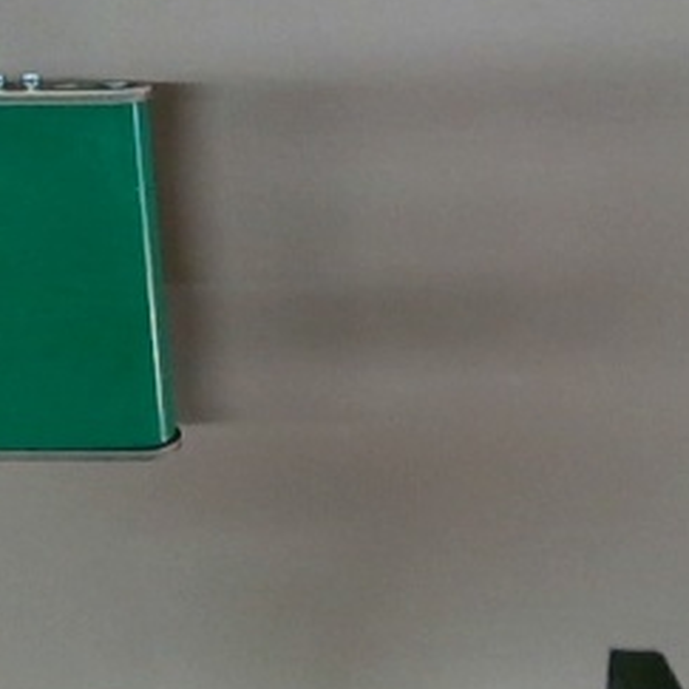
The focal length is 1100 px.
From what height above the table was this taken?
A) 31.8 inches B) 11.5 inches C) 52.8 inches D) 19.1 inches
D
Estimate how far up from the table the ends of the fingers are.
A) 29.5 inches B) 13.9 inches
B
